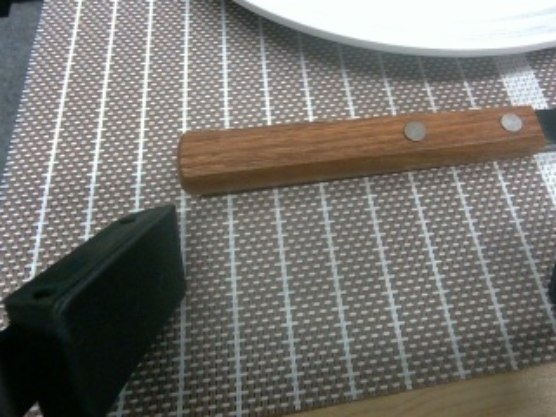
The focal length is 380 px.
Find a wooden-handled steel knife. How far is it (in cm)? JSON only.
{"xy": [233, 160], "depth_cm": 9.7}
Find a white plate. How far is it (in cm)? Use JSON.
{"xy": [456, 28], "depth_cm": 12.1}
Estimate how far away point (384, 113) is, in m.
0.118
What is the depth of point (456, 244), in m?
0.101
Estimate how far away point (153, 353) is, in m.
0.090
